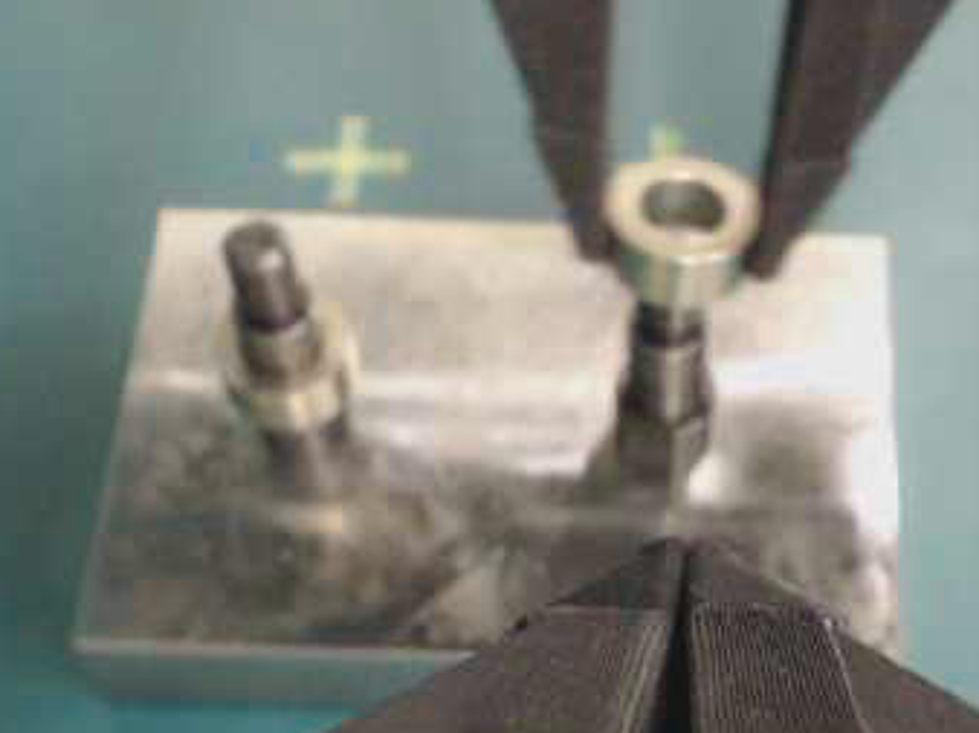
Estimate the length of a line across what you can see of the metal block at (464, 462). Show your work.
Actual span ≈ 14.5 cm
Edge pixels: (113, 453), (895, 475)
Span in pixels = sqrt((895 - 113)^2 + (475 - 453)^2) = 782 px
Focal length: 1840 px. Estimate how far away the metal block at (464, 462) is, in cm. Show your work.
Distance from the camera = focal length * actual span / span in pixels = 1840 * 14.5 / 782 = 34.1 cm
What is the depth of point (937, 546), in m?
0.36
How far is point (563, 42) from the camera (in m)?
0.24
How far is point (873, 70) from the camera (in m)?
0.25
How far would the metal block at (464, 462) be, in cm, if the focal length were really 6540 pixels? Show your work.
Distance from the camera = focal length * actual span / span in pixels = 6540 * 14.5 / 782 = 121.3 cm
